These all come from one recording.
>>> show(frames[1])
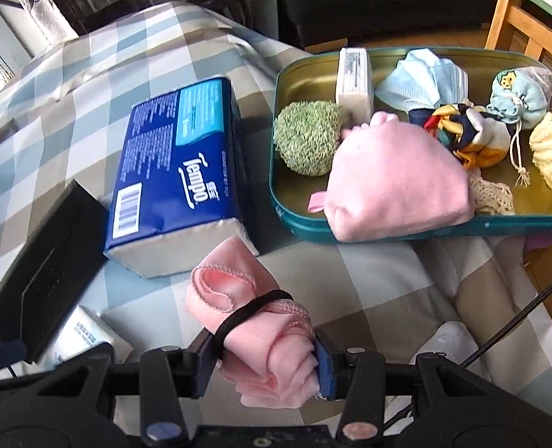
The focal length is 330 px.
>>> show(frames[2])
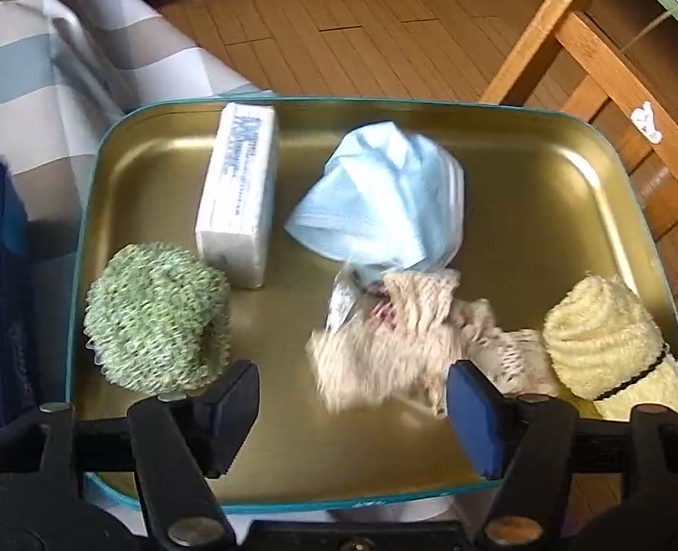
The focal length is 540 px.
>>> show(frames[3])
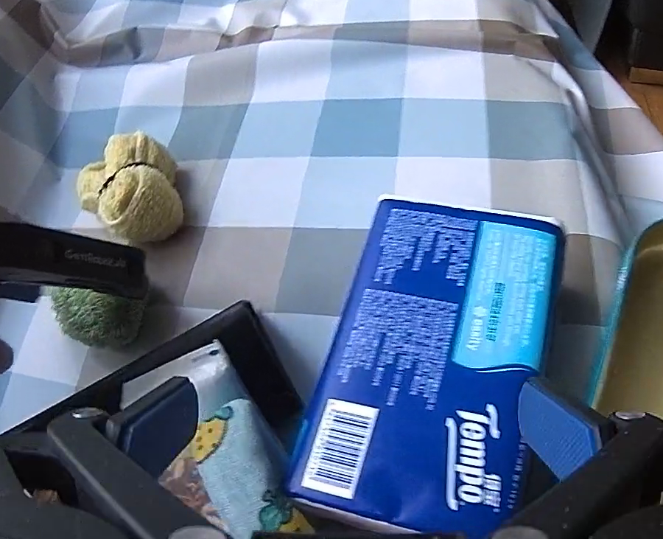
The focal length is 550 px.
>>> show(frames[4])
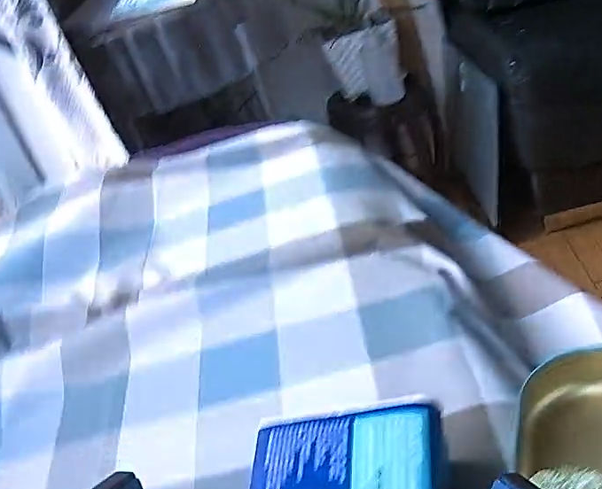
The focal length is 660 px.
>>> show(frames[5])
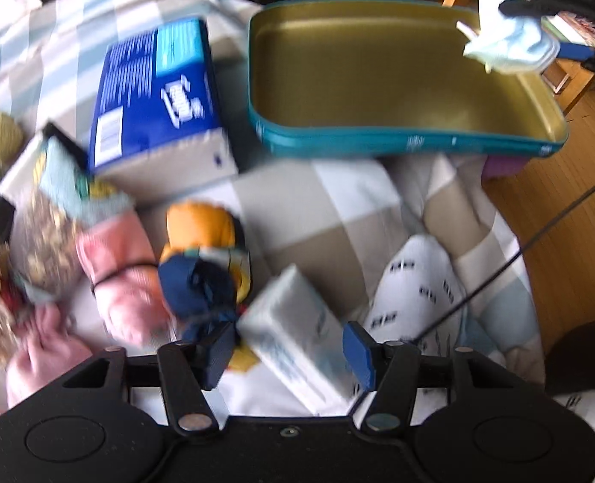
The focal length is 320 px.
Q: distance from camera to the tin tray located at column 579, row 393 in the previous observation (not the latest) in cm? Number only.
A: 35.6
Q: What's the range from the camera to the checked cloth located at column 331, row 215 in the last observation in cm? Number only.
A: 22.8
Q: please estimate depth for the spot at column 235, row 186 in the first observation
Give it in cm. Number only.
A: 21.1
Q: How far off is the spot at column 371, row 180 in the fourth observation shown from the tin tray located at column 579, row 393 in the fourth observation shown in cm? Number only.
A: 35.6
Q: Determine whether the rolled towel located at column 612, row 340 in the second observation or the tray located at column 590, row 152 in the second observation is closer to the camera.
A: rolled towel
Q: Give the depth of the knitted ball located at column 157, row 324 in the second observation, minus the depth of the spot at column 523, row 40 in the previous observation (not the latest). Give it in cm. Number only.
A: -76.4
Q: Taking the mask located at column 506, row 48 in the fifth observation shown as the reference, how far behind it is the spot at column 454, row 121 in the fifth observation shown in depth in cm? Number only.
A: 8.4
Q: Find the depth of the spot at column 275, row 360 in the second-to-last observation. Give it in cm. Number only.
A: 47.0
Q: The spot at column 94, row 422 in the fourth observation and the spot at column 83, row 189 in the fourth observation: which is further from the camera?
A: spot at column 83, row 189 in the fourth observation
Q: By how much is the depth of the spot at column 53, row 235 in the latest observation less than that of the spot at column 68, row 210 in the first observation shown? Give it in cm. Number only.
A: 8.6
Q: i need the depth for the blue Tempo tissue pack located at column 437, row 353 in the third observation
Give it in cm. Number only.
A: 22.7
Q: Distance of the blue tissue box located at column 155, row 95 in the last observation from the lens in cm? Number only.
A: 18.3
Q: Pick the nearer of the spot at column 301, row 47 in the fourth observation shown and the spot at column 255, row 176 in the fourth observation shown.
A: spot at column 255, row 176 in the fourth observation shown
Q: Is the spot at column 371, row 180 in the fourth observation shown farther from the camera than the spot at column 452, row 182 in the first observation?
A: Yes.
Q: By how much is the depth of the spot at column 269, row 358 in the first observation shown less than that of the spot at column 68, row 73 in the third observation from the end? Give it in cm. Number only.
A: 37.2
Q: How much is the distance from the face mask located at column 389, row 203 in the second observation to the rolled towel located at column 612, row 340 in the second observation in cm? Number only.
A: 12.0
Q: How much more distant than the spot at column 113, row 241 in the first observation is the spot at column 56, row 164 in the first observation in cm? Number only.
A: 16.4
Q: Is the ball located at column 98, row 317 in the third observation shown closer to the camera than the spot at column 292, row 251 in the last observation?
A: No.
